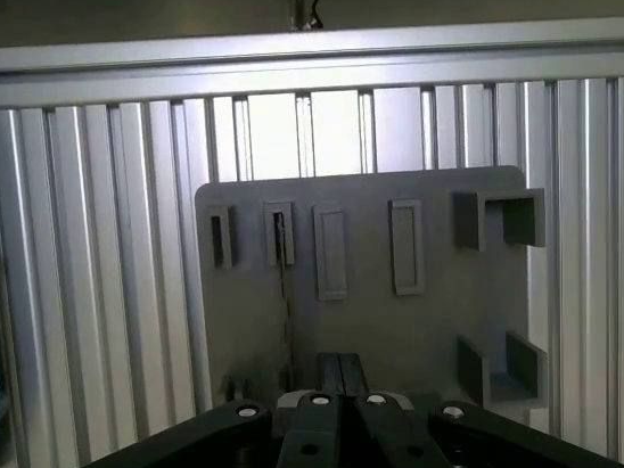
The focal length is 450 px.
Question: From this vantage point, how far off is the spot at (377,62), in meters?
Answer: ~0.283 m

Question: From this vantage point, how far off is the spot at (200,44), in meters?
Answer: ~0.276 m

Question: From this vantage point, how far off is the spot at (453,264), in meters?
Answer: ~0.285 m

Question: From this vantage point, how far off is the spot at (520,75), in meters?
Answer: ~0.285 m

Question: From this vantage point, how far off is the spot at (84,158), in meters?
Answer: ~0.280 m

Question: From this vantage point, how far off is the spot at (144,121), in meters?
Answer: ~0.279 m

